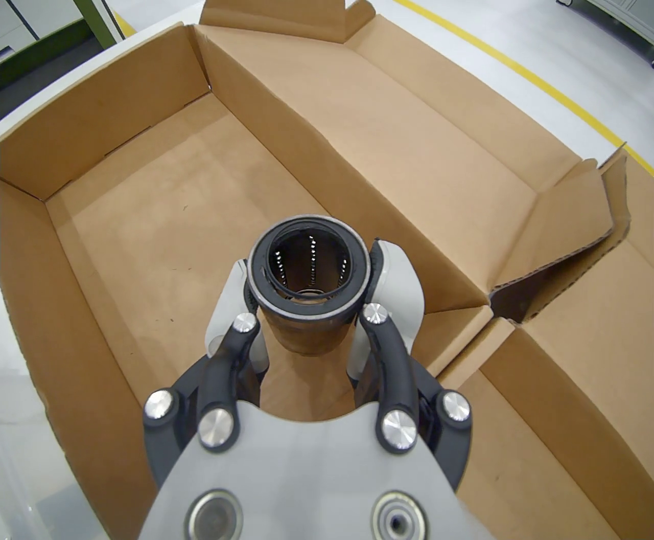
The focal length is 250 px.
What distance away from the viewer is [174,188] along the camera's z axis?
22.2cm

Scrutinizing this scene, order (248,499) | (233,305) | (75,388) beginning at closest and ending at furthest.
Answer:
(248,499) → (233,305) → (75,388)

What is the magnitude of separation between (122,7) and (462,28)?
205.5 centimetres

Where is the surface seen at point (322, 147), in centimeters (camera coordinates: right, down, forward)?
(0.3, -7.5, 16.0)

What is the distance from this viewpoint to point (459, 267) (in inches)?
4.93

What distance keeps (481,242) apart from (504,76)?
5.103ft

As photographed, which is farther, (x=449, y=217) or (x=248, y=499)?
(x=449, y=217)

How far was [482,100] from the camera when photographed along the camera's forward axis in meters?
0.256

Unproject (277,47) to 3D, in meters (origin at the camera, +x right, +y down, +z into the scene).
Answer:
(-0.036, -0.197, 0.216)

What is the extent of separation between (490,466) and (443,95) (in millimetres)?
352

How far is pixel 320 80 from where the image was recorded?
202 mm

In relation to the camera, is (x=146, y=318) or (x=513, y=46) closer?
(x=146, y=318)

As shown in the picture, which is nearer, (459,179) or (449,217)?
(449,217)

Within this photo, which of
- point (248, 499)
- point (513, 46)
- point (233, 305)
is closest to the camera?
point (248, 499)

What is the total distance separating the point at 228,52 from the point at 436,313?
25.0cm

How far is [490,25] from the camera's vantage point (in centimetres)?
125.7

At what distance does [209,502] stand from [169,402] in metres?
0.031

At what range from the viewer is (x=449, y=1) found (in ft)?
4.362

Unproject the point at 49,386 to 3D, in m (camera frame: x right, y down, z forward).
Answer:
(-0.144, 0.068, 0.121)

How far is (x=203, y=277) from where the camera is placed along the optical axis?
0.646 feet

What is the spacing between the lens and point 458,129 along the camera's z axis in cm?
25.6

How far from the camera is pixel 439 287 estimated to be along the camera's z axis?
0.482 ft

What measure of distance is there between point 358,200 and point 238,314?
0.354ft
